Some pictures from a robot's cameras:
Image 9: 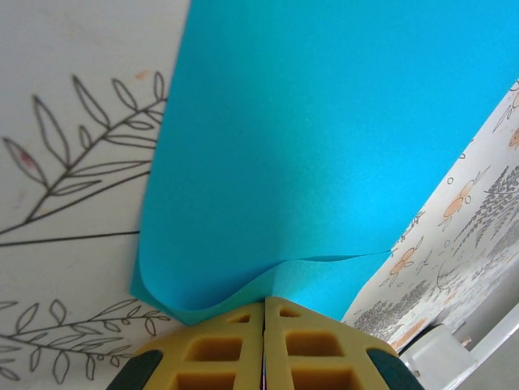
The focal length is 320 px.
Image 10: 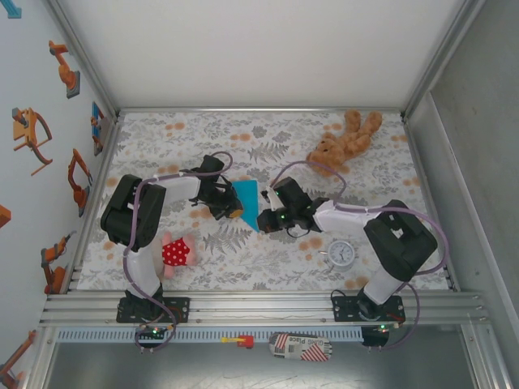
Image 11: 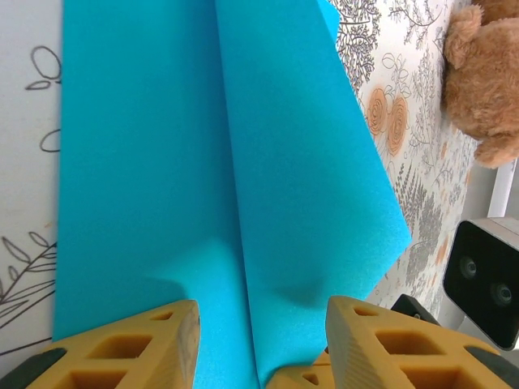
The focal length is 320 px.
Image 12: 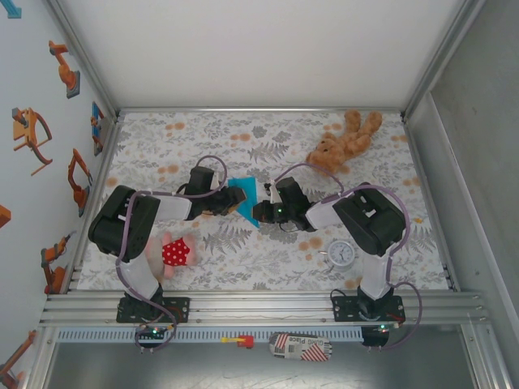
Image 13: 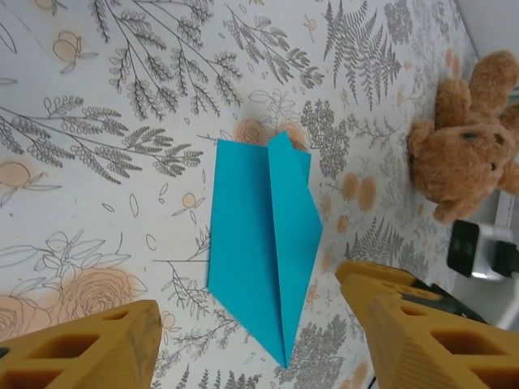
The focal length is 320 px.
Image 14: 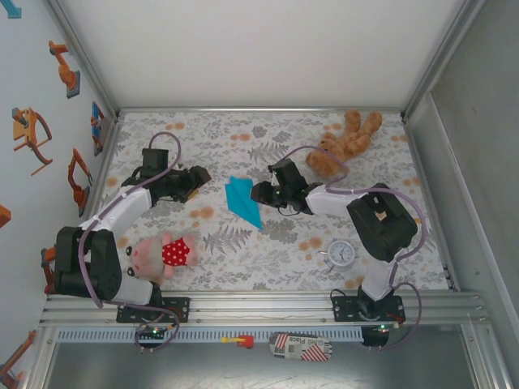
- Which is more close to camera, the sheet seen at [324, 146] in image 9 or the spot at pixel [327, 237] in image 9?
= sheet seen at [324, 146] in image 9
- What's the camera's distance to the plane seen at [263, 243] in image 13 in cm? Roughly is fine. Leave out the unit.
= 25
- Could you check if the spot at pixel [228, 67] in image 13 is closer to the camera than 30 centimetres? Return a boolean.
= True
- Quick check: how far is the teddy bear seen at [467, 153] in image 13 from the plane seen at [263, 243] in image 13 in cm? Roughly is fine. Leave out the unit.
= 30
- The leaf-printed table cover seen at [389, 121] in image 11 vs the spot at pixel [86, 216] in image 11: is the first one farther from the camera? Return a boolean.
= True
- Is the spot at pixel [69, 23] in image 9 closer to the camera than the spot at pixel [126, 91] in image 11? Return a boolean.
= True
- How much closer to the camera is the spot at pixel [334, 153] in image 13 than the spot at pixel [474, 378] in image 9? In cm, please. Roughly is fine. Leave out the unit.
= 34
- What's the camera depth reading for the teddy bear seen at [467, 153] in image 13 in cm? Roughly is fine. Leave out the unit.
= 38
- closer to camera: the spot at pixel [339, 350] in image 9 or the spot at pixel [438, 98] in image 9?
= spot at pixel [339, 350] in image 9
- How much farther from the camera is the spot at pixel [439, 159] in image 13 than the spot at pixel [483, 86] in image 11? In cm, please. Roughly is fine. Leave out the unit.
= 14
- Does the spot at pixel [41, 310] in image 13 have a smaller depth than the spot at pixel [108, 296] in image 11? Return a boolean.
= False
